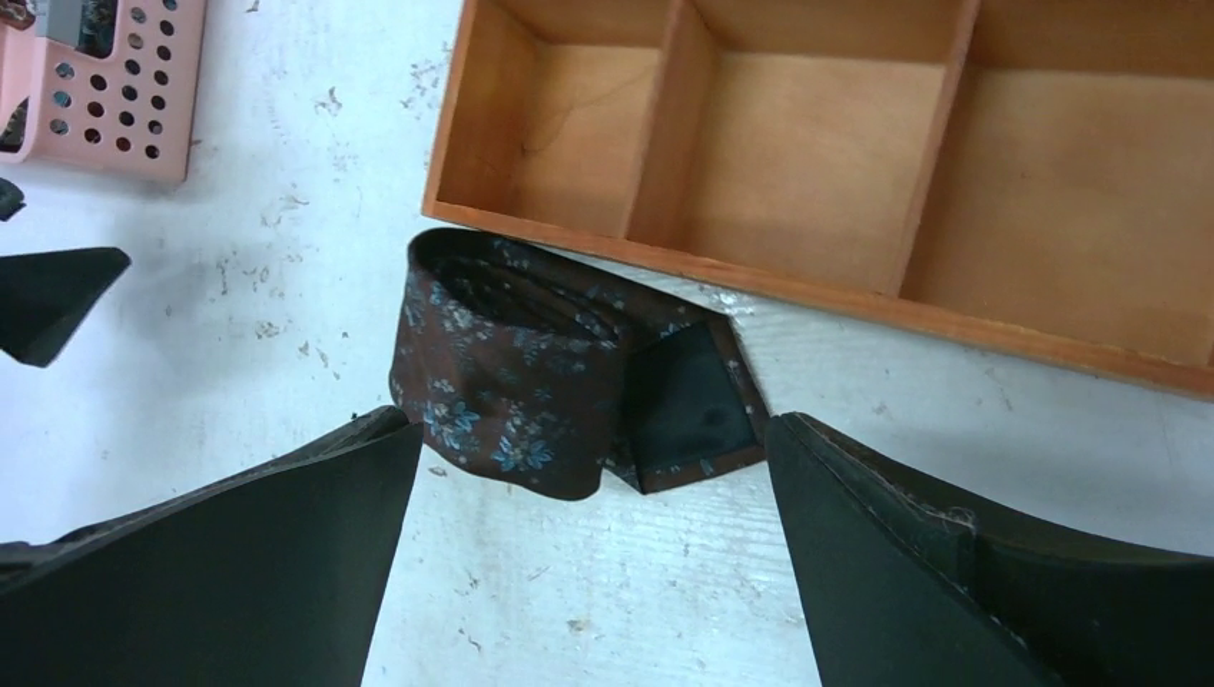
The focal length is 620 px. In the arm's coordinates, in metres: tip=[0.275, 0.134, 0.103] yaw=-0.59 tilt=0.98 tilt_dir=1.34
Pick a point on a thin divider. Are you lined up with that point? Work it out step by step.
Thin divider: pixel (916, 199)
Going straight down, the gripper lands at: (709, 394)
Error right in the picture ≈ 0.071 m
Error up in the picture ≈ 0.056 m
Picture right, in the arm's axes = (cos(yaw), sin(yaw)) = (cos(-0.59), sin(-0.59)) = (0.831, -0.556)
Picture up, in the arm's axes = (-sin(yaw), cos(yaw)) = (0.556, 0.831)
Move = error right × picture right + error up × picture up = 0.071 × (0.831, -0.556) + 0.056 × (0.556, 0.831) = (0.090, 0.007) m
New position = tip + move = (0.275, 0.134) + (0.090, 0.007) = (0.365, 0.141) m
Length of the move = √(0.090² + 0.007²) = 0.090 m
Lined up (within 0.02 m)? 0.090 ≥ 0.02, so no
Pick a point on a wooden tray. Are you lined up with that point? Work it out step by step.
Wooden tray: pixel (672, 158)
Going straight down, the gripper lands at: (709, 394)
Error right in the picture ≈ -0.007 m
Error up in the picture ≈ 0.083 m
Picture right, in the arm's axes = (cos(yaw), sin(yaw)) = (cos(-0.59), sin(-0.59)) = (0.831, -0.556)
Picture up, in the arm's axes = (-sin(yaw), cos(yaw)) = (0.556, 0.831)
Move = error right × picture right + error up × picture up = -0.007 × (0.831, -0.556) + 0.083 × (0.556, 0.831) = (0.040, 0.073) m
New position = tip + move = (0.275, 0.134) + (0.040, 0.073) = (0.315, 0.207) m
Length of the move = √(0.040² + 0.073²) = 0.083 m
Lined up (within 0.02 m)? 0.083 ≥ 0.02, so no
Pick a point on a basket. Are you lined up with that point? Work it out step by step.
Basket: pixel (112, 106)
Going straight down, the gripper lands at: (709, 394)
Error right in the picture ≈ -0.335 m
Error up in the picture ≈ 0.155 m
Picture right, in the arm's axes = (cos(yaw), sin(yaw)) = (cos(-0.59), sin(-0.59)) = (0.831, -0.556)
Picture up, in the arm's axes = (-sin(yaw), cos(yaw)) = (0.556, 0.831)
Move = error right × picture right + error up × picture up = -0.335 × (0.831, -0.556) + 0.155 × (0.556, 0.831) = (-0.192, 0.315) m
New position = tip + move = (0.275, 0.134) + (-0.192, 0.315) = (0.083, 0.449) m
Length of the move = √((-0.192)² + 0.315²) = 0.369 m
Lined up (within 0.02 m)? 0.369 ≥ 0.02, so no
